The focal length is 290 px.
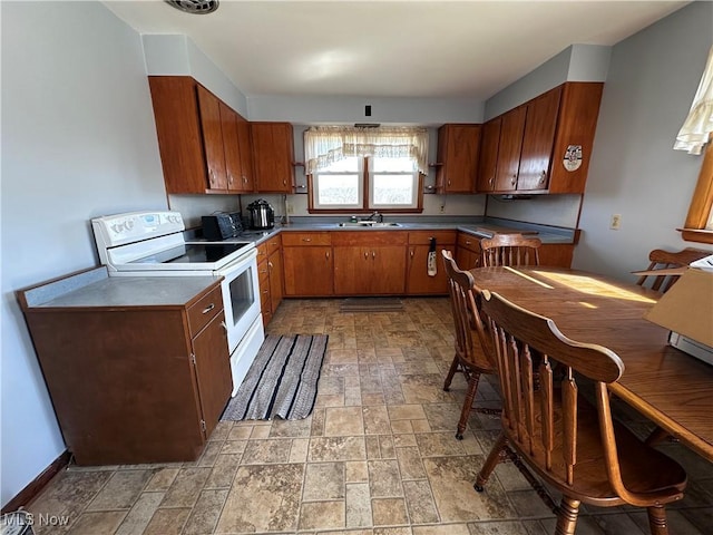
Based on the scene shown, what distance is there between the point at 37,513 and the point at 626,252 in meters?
3.58

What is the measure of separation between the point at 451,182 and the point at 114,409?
372 centimetres

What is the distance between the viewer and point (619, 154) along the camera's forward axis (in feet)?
7.12

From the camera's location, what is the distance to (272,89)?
3158 millimetres

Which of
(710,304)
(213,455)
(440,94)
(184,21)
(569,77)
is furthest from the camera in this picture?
(440,94)

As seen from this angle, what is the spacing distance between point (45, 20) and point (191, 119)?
2.89 ft

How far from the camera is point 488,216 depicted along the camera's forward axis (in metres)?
4.02

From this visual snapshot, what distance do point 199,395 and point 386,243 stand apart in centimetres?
256

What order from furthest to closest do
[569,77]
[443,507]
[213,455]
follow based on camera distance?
[569,77] → [213,455] → [443,507]

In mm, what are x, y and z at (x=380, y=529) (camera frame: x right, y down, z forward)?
(94, 1030, 1157)

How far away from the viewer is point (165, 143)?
2.22m

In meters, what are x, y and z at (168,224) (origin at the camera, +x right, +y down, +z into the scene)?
(-1.36, -0.31, 2.13)

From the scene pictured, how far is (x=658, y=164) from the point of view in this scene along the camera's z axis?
1.90 meters

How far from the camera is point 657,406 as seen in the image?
74cm

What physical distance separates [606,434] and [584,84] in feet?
8.76

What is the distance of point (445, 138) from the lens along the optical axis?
12.0ft

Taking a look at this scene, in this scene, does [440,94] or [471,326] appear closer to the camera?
[471,326]

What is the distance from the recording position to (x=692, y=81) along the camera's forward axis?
1716mm

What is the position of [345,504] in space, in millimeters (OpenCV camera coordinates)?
(-45, 1008, 1256)

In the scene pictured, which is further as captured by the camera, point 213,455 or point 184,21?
point 184,21

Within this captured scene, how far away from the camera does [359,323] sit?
119 inches

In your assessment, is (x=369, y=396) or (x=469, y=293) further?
(x=369, y=396)

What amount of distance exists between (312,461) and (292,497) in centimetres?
19
